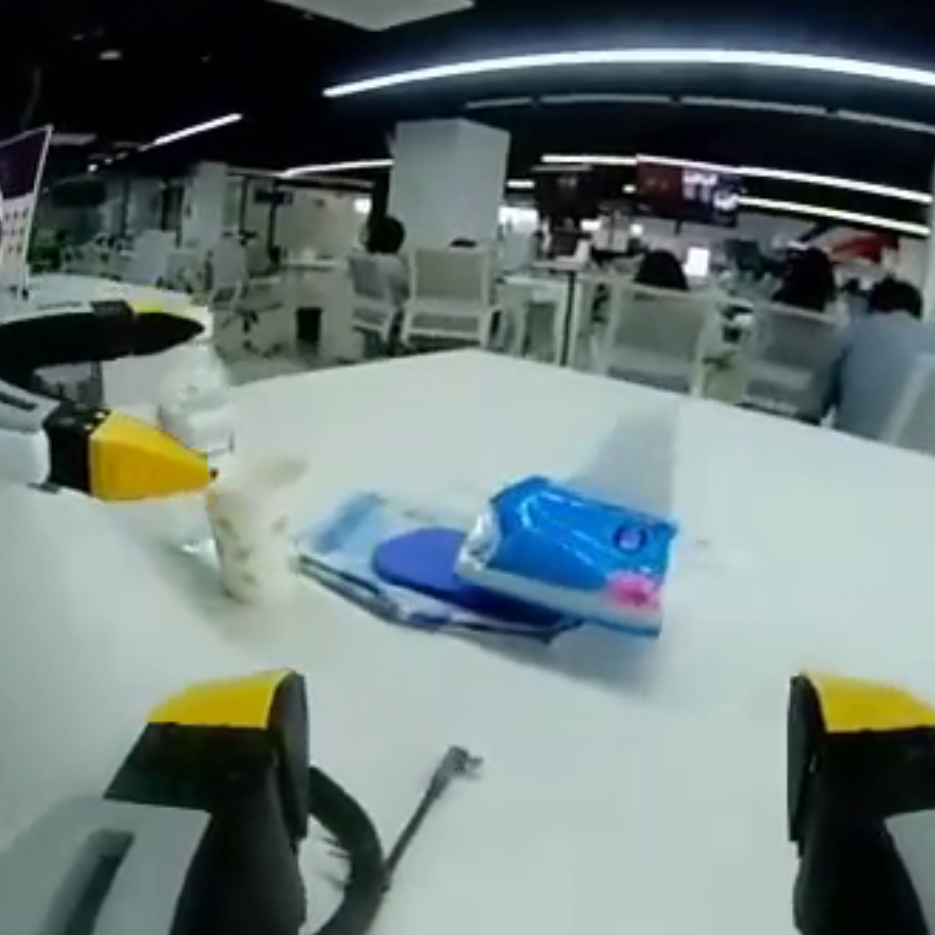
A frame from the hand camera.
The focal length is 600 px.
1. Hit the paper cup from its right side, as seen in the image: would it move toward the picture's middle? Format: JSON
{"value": "no"}
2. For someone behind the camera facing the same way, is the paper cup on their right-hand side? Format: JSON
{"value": "no"}
